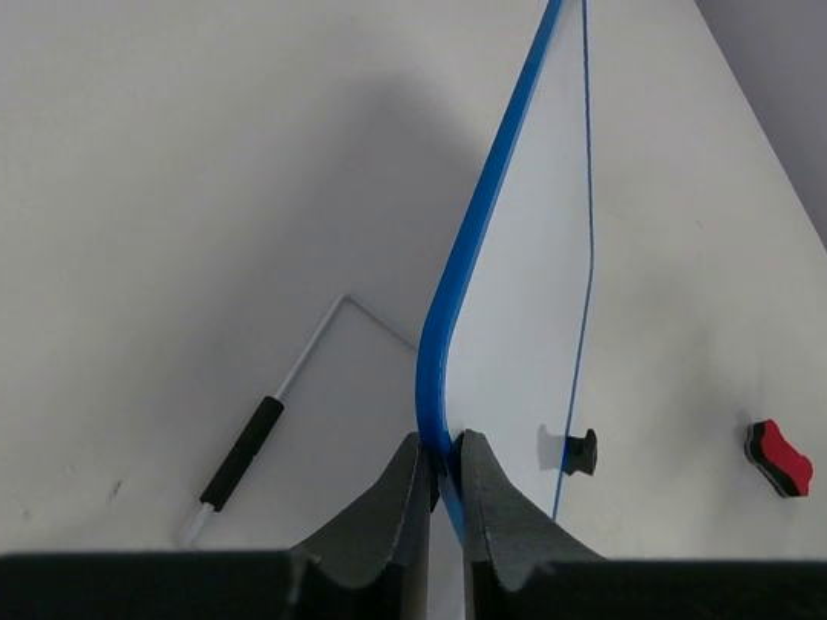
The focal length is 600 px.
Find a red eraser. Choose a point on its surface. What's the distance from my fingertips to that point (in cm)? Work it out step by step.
Where the fingertips would meet: at (446, 446), depth ~ 14.9 cm
Red eraser: at (771, 452), depth ~ 50.2 cm
Ahead = object depth - fingertip depth = 50.2 - 14.9 = 35.3 cm
Right of the fingertips ~ 26.9 cm
Down from the fingertips ~ 4.6 cm
Straight-line distance = sqrt(ahead**2 + right**2 + down**2) = sqrt(35.3**2 + 26.9**2 + 4.6**2) = 44.6 cm
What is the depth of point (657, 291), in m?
0.502
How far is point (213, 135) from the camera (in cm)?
29.9
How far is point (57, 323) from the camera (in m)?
0.234
